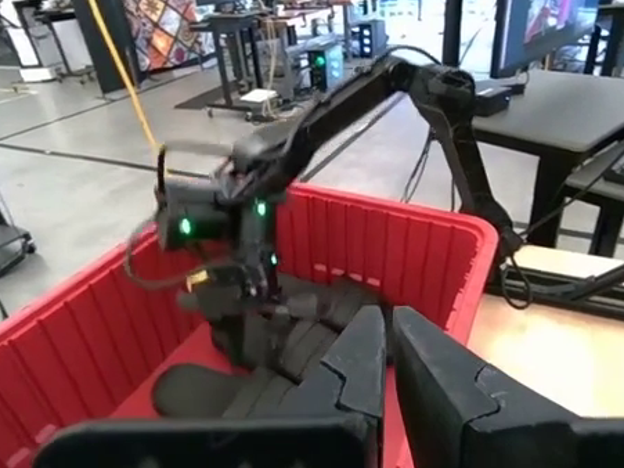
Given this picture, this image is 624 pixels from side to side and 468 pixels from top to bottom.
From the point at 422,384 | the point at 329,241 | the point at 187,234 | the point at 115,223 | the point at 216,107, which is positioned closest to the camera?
the point at 422,384

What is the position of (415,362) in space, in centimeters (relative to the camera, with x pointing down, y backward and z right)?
(2.4, -8.1, 1.9)

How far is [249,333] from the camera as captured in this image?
551 mm

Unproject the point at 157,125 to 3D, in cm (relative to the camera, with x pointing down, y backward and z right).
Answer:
(-120.7, -513.4, -171.2)

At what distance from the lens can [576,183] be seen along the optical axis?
3.247ft

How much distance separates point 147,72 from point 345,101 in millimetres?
7416

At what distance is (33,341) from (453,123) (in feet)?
1.79

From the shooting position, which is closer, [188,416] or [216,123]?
[188,416]

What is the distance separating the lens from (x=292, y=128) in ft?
1.66

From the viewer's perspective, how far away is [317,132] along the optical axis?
507mm

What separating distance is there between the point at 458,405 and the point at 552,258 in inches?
35.64

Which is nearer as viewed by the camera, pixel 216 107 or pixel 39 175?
pixel 39 175

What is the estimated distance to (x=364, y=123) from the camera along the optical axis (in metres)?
4.59

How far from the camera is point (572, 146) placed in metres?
0.98

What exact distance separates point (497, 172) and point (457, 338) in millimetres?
3174

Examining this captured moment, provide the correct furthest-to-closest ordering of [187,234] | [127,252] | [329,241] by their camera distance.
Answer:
1. [329,241]
2. [127,252]
3. [187,234]

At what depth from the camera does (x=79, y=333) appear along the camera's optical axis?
21.45 inches

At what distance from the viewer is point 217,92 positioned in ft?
19.82

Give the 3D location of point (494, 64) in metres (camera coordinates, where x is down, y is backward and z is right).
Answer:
(-0.407, -1.048, 0.439)

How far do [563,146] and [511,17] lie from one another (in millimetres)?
318

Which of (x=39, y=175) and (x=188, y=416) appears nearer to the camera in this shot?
(x=188, y=416)

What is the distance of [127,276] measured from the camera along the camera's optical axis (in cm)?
60.0

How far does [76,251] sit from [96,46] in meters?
4.41
